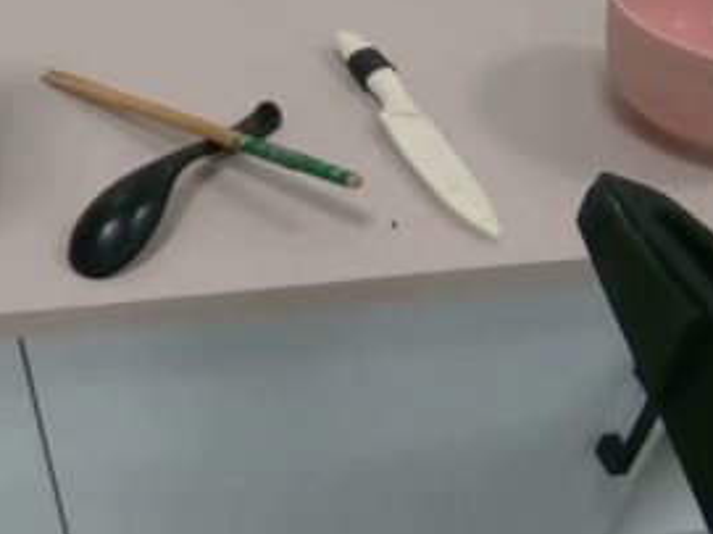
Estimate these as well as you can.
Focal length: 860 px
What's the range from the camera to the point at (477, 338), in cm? 49 cm
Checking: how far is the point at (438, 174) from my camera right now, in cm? 48 cm
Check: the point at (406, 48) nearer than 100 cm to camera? Yes
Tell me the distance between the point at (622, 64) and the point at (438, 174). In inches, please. 5 in
